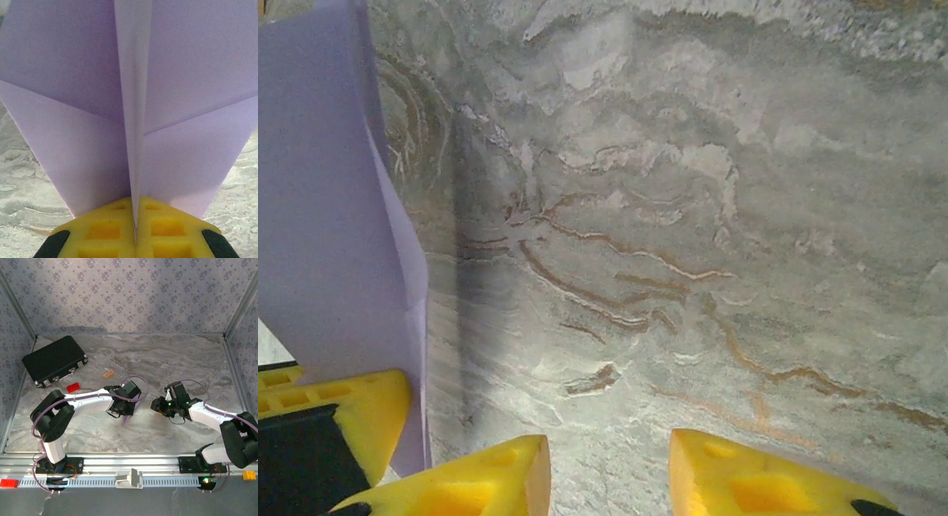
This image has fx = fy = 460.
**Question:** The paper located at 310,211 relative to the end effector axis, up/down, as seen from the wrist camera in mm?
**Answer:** up by 29 millimeters

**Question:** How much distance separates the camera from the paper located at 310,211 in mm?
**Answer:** roughly 148 millimeters

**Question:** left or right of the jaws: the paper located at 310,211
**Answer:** left

